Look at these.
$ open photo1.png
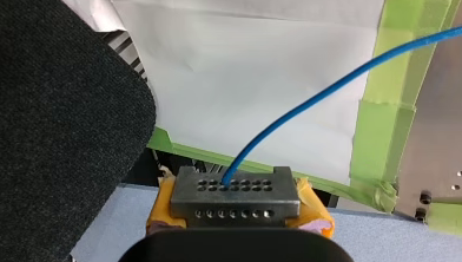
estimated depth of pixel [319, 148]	0.368m
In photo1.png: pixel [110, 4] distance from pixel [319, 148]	0.270m
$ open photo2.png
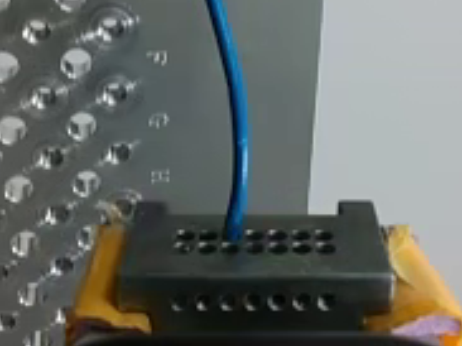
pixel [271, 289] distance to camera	0.111m
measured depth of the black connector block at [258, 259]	0.114m
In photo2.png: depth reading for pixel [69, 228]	0.240m
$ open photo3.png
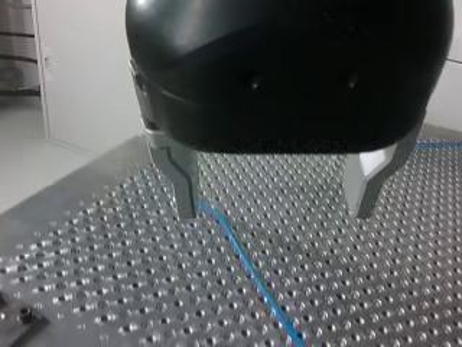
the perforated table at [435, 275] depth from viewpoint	0.429m
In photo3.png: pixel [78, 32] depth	1.603m
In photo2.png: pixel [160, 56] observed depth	0.218m
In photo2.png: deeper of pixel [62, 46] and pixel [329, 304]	pixel [62, 46]
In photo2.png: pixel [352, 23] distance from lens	0.800m
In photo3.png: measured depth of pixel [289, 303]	0.371m
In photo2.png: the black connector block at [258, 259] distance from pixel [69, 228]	0.138m
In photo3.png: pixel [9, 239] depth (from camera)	0.397m
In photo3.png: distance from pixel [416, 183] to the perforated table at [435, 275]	0.190m
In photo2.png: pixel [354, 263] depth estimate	0.113m
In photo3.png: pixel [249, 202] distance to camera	0.499m
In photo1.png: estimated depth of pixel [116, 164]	0.398m
